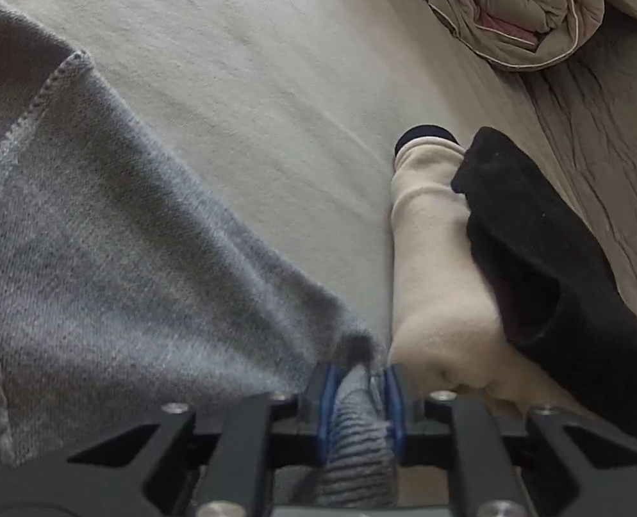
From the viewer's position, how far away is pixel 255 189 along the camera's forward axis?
0.643 ft

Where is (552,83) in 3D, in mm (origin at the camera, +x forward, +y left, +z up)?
(729, -403, 310)

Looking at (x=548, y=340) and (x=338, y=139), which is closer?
(x=548, y=340)

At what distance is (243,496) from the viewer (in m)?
0.065

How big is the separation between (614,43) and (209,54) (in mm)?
818

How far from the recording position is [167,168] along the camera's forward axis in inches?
6.20

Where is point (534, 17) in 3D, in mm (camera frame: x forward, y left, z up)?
(626, -330, 380)

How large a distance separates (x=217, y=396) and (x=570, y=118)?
2.463ft

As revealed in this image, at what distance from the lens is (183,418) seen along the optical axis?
0.089 metres

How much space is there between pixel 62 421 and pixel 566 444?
0.112 meters

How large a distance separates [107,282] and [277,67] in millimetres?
177

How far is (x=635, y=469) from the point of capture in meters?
0.059

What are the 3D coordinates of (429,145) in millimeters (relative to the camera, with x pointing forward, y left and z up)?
(261, -62, 64)

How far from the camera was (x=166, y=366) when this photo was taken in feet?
0.414

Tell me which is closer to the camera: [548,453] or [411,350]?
[548,453]

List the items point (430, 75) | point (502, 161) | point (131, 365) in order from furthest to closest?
point (430, 75)
point (502, 161)
point (131, 365)

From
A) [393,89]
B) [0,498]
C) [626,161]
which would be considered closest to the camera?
[0,498]

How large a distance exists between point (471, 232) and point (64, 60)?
0.170m

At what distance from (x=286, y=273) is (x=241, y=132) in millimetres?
74

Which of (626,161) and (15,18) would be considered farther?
(626,161)

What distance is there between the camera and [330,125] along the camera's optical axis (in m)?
0.262

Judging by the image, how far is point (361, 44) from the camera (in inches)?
14.28

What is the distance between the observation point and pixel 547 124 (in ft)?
2.226
